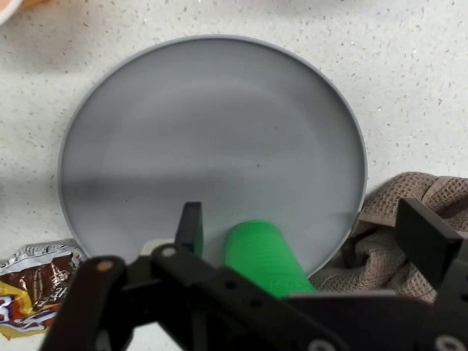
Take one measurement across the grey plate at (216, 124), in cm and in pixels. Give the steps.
Physical size ≈ 25.0 cm
Edges: (64, 142), (365, 160)
Size in pixels = √((365 - 64)² + (160 - 142)²) = 302 px
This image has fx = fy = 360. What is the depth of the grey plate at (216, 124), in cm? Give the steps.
Distance = focal length · physical size / size in pixels = 360 · 25.0 / 302 = 29.8 cm
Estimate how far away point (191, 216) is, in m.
0.144
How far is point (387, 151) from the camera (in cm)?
32.7
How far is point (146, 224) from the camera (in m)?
0.336
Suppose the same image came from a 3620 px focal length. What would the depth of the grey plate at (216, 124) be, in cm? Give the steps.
Distance = focal length · physical size / size in pixels = 3620 · 25.0 / 302 = 299.7 cm
